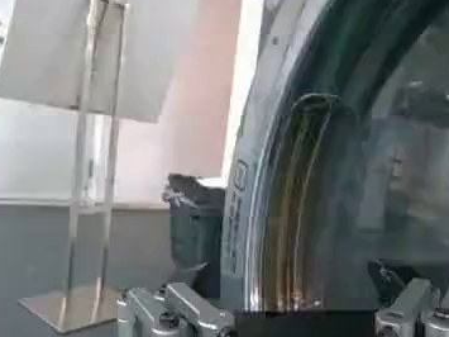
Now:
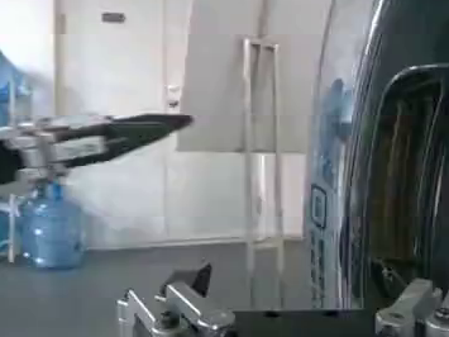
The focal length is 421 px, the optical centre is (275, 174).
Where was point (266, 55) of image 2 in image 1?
[114, 12]
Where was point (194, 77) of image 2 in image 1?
[26, 18]
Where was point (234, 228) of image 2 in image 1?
[58, 191]
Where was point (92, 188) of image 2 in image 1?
out of view
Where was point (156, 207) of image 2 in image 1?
out of view
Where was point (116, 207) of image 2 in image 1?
out of view
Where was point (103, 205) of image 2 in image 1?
out of view
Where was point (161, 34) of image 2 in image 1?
out of view
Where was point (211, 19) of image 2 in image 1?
out of view
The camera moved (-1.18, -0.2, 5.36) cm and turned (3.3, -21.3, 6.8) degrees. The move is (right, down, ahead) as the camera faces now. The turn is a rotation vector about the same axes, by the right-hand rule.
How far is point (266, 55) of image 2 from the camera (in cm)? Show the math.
In image 1: (114, 12)
Lens distortion: small
With the camera's turn undone = (114, 12) rotated by (-3.3, 21.3, -6.8) degrees = (264, 59)
Shift in y = 59 - 55 = 4 px, too small to triangulate
Depth by eye ≈ 153.0 cm
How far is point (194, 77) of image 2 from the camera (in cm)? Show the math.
In image 1: (26, 18)
Lens distortion: small
With the camera's turn undone = (26, 18) rotated by (-3.3, 21.3, -6.8) degrees = (196, 81)
Shift in y = 81 - 77 = 4 px, too small to triangulate
Depth by eye ≈ 142.1 cm
